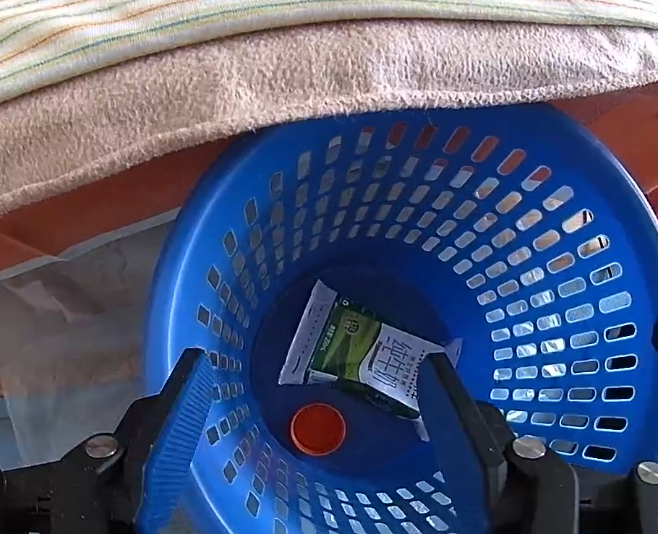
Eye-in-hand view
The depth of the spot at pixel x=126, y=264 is 37 centimetres.
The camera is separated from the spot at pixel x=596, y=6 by 13 centimetres.
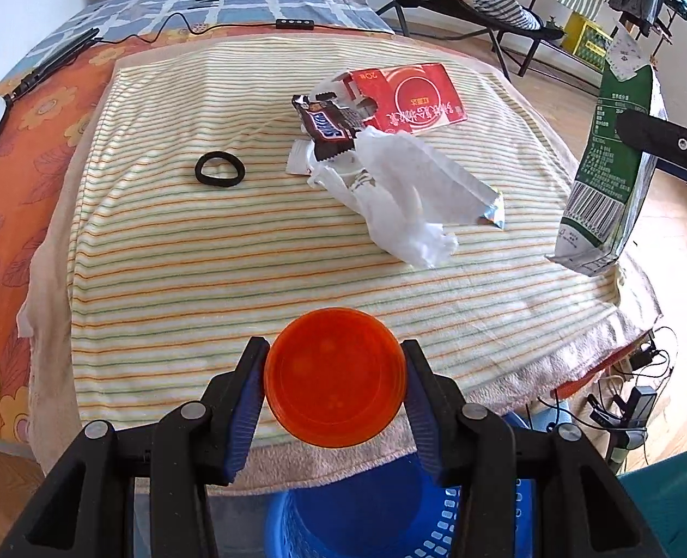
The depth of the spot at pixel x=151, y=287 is 19 centimetres.
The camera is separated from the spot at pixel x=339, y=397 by 11 centimetres.
